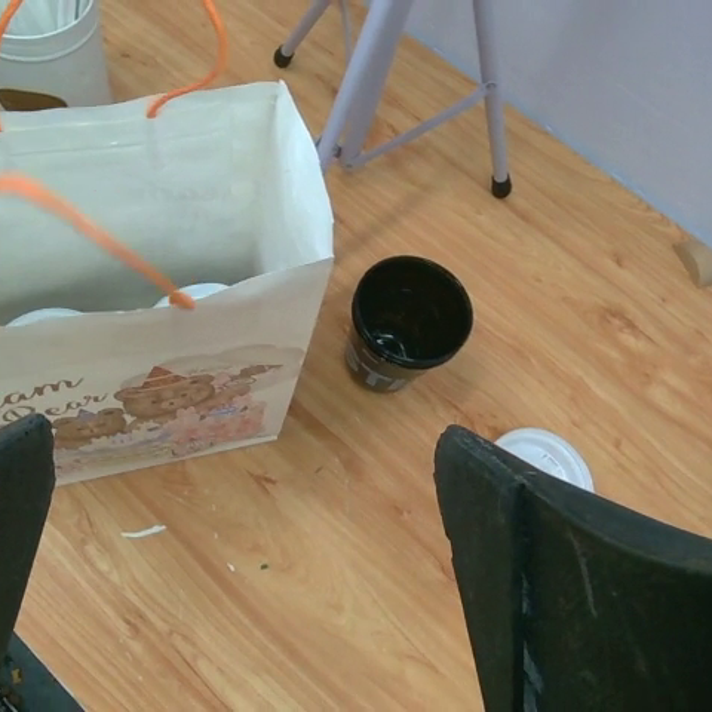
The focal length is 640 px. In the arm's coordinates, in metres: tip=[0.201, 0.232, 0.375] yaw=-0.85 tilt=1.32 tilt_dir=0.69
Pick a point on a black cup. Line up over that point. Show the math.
Black cup: at (411, 300)
Going straight down, the gripper lands at: (211, 580)
Gap right in the image: about 0.151 m
Gap up in the image: about 0.210 m
Image right, in the arm's axes = (cos(yaw), sin(yaw)) = (cos(-0.85), sin(-0.85)) = (0.660, -0.751)
Image up, in the arm's axes = (-sin(yaw), cos(yaw)) = (0.751, 0.660)
Move = gap right * image right + gap up * image up = 0.151 * (0.660, -0.751) + 0.210 * (0.751, 0.660) = (0.257, 0.025) m
New position = tip + move = (0.201, 0.232) + (0.257, 0.025) = (0.458, 0.257) m
Length of the move = sqrt(0.257^2 + 0.025^2) = 0.258 m
Lined up already (within 0.02 m)? 0.258 >= 0.02, so no
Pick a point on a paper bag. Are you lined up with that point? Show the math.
Paper bag: at (157, 384)
Going straight down, the gripper lands at: (211, 580)
Gap right in the image: about -0.037 m
Gap up in the image: about 0.087 m
Image right, in the arm's axes = (cos(yaw), sin(yaw)) = (cos(-0.85), sin(-0.85)) = (0.660, -0.751)
Image up, in the arm's axes = (-sin(yaw), cos(yaw)) = (0.751, 0.660)
Move = gap right * image right + gap up * image up = -0.037 * (0.660, -0.751) + 0.087 * (0.751, 0.660) = (0.041, 0.085) m
New position = tip + move = (0.201, 0.232) + (0.041, 0.085) = (0.242, 0.317) m
Length of the move = sqrt(0.041^2 + 0.085^2) = 0.094 m
Lined up (within 0.02 m)? 0.094 >= 0.02, so no
